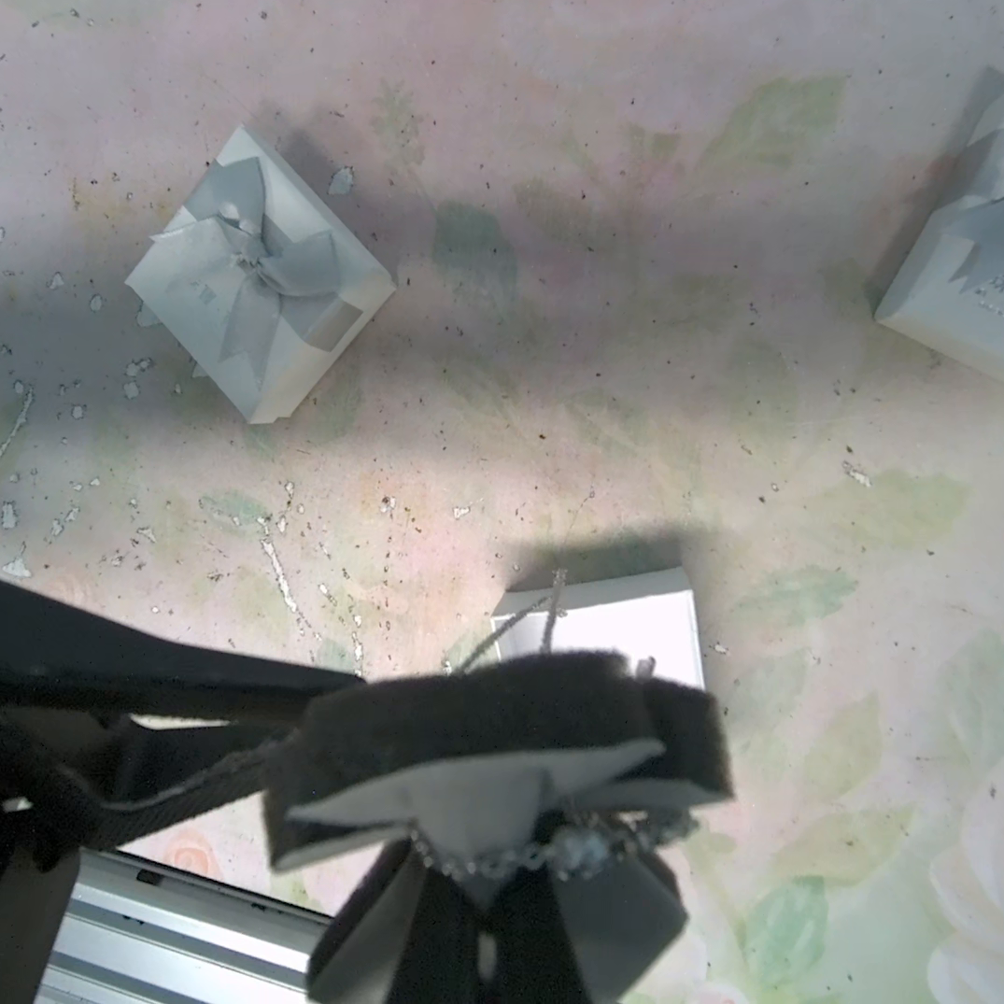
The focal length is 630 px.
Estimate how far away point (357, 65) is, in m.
0.261
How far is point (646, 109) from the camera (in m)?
0.239
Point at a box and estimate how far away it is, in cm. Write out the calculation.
Location: (267, 286)
Edges: (185, 348), (328, 208)
Span in the image = √((328 - 185)² + (348 - 208)²) = 200 px
True span ≈ 7.5 cm
Depth = focal length × true span / span in the image = 630 × 7.5 / 200 = 23.6 cm
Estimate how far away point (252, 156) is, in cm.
23.2
